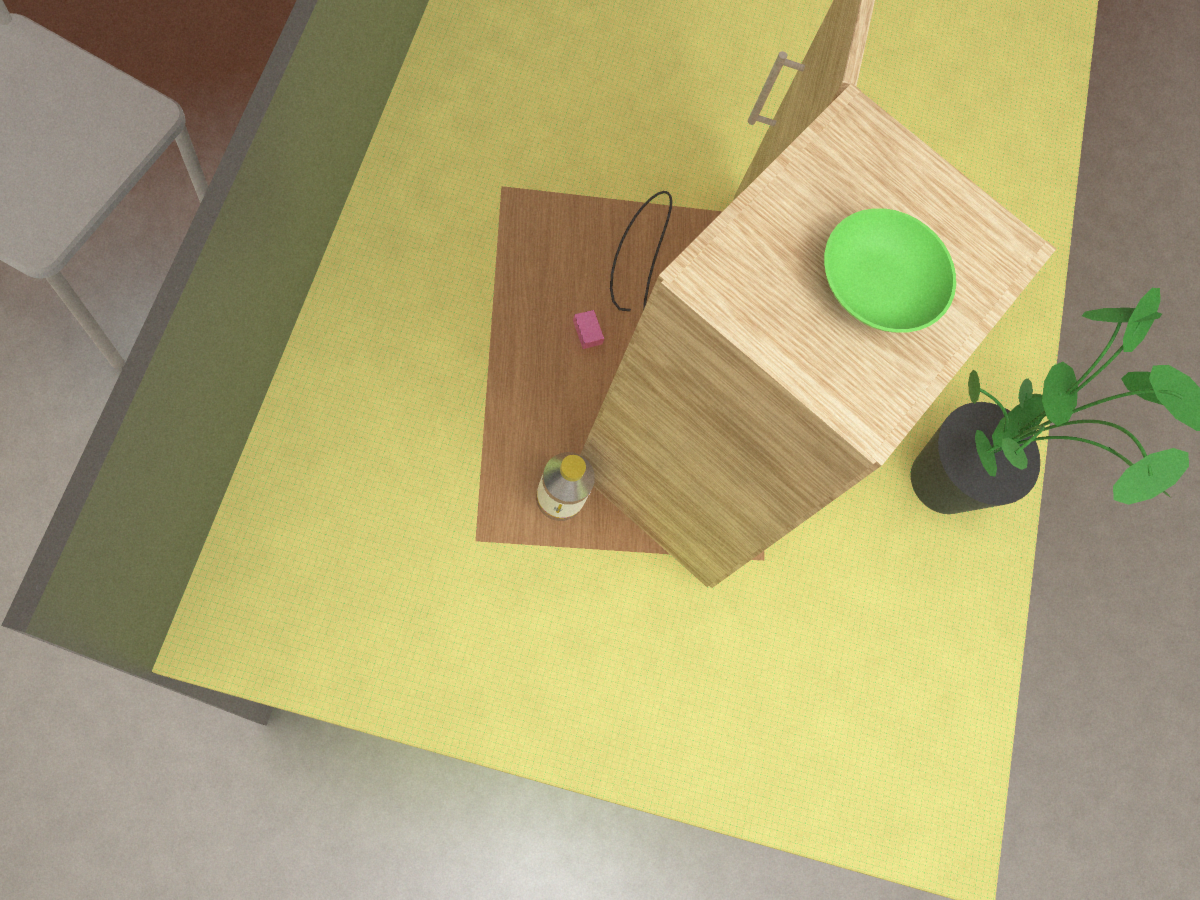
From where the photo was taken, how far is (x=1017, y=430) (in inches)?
49.93

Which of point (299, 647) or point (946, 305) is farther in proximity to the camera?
point (299, 647)

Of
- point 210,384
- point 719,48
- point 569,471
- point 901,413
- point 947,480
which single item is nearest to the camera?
point 901,413

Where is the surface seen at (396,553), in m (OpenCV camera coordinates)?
(-0.260, 0.132, 1.303)

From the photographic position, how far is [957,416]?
1345 mm

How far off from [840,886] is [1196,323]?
1.779 meters

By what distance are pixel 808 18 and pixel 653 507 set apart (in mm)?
928

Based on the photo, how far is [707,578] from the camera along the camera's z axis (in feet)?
4.349

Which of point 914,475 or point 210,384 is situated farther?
point 914,475

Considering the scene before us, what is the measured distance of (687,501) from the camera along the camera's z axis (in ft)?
3.872

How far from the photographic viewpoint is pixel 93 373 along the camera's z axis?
224.6 cm

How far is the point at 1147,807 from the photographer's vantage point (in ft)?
7.567

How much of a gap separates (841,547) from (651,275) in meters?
0.472

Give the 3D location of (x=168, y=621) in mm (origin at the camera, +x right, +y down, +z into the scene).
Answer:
(-517, 205, 1221)

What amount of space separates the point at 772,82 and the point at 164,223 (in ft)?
5.464

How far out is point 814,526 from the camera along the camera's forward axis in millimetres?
1403

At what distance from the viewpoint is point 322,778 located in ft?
6.758
